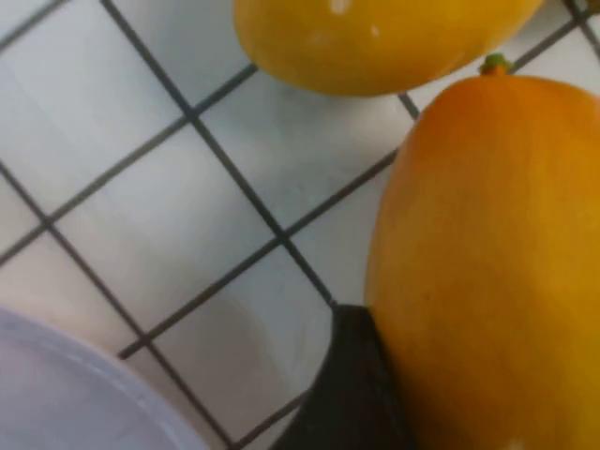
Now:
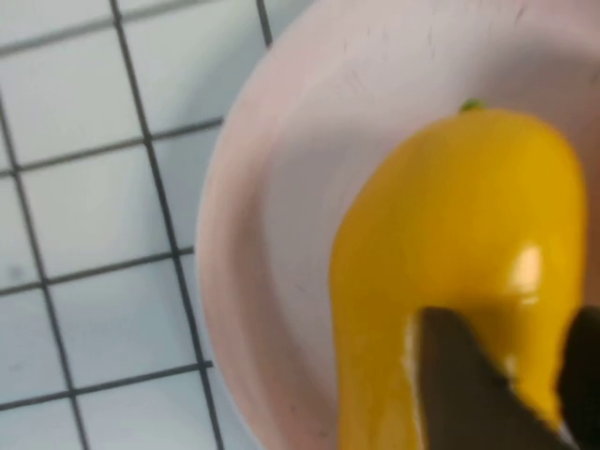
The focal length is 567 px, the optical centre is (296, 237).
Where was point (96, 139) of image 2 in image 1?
out of view
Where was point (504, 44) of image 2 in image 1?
out of view
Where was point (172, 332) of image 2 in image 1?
out of view
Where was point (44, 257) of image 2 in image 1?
out of view
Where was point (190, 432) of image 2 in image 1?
out of view
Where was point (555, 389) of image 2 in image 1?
on the gripper
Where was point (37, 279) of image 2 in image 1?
out of view
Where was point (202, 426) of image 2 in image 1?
out of view
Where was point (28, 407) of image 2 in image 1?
out of view
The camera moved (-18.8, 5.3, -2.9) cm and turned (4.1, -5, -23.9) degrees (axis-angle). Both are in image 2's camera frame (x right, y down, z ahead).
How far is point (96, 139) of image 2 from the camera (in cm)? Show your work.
Match in image 1: out of view, so can't triangulate
Estimated depth ≈ 20.6 cm
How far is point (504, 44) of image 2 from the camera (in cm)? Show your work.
Match in image 1: out of view, so can't triangulate
Estimated depth ≈ 18.7 cm
